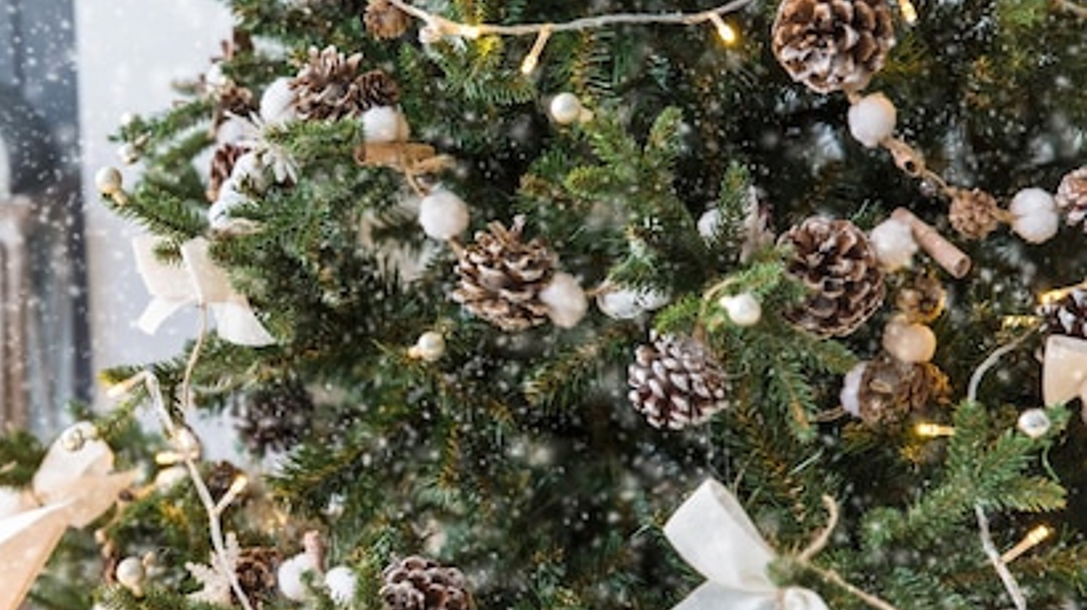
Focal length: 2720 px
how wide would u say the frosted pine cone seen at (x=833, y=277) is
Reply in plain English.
I'd say 5 cm.

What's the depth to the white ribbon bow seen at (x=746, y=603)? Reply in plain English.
126 cm from the camera.

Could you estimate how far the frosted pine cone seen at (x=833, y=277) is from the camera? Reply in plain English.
Its depth is about 122 cm.

